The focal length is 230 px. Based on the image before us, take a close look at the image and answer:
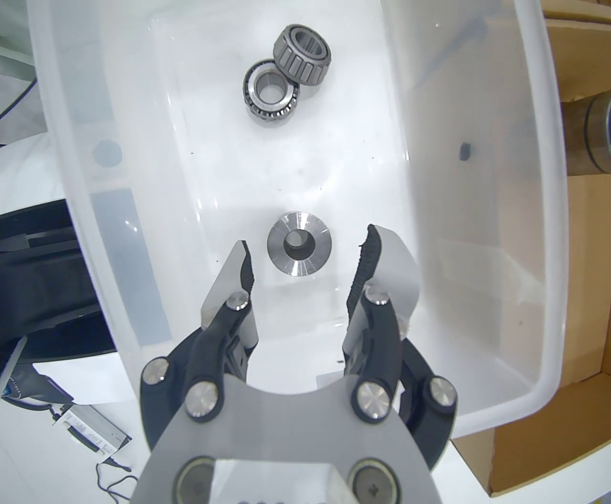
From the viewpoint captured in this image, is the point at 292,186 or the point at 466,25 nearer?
the point at 466,25

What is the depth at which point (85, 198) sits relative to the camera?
0.261 ft

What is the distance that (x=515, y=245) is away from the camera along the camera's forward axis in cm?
10.6

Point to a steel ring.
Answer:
(299, 260)

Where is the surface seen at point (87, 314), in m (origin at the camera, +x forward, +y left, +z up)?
(0.454, 0.444, -0.151)

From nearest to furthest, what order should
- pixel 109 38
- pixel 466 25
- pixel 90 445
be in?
1. pixel 466 25
2. pixel 109 38
3. pixel 90 445

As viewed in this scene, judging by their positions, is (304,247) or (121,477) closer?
(304,247)

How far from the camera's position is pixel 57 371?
0.43 metres

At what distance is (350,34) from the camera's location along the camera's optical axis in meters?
0.16

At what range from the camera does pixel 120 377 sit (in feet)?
1.46

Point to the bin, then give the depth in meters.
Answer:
[478,142], 0.114 meters

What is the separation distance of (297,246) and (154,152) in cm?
12.9

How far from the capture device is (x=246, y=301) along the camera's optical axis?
87mm

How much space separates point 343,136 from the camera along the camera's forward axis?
0.554 ft

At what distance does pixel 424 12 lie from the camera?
0.420ft

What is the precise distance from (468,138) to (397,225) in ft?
0.25

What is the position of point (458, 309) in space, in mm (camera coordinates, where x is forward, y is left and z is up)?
(159, -114, -48)

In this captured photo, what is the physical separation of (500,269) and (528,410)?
0.07 metres

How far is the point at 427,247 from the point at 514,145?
0.315 feet
